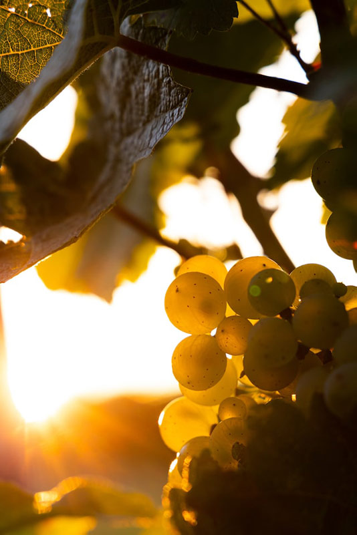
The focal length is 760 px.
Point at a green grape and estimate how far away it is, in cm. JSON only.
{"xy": [195, 303], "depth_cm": 17.3}
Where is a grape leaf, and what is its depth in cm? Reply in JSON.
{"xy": [304, 139], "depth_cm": 26.8}
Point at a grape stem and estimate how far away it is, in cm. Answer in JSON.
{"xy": [216, 69], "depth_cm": 16.4}
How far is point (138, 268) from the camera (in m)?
0.354
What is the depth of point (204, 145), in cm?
32.0
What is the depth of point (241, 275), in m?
0.172
